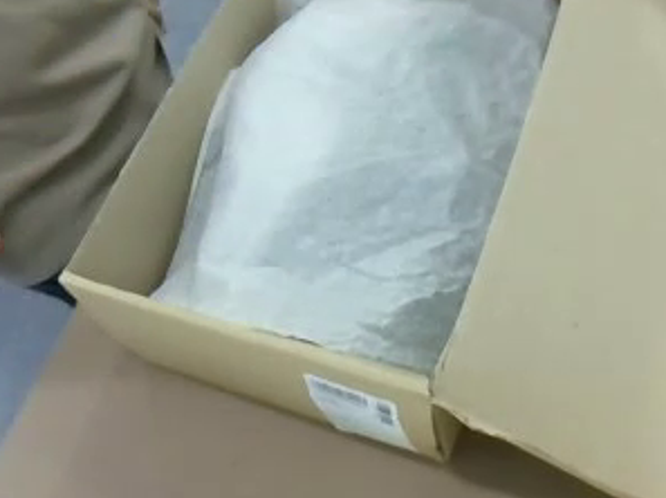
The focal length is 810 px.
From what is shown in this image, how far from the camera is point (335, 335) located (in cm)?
43.8

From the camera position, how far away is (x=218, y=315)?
443 mm

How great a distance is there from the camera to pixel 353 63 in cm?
49.8

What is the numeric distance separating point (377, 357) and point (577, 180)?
0.14m

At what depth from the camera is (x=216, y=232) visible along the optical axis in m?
0.46

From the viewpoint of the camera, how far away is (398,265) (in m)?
0.46

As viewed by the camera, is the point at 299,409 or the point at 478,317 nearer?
the point at 478,317

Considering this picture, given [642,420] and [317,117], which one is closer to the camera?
[642,420]

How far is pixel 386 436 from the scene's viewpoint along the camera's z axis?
44.8 cm

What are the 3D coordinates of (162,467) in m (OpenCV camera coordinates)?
(-0.105, 0.136, 0.487)

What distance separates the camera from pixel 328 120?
18.80 inches

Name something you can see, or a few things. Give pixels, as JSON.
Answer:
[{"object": "box", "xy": [279, 377]}]

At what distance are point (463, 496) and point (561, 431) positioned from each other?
0.10 meters

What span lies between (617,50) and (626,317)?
0.16 m

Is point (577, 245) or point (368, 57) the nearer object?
point (577, 245)

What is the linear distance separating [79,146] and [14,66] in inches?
4.28

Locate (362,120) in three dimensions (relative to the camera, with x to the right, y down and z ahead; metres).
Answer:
(0.018, -0.076, 0.474)

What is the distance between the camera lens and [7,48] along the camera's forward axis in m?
0.55
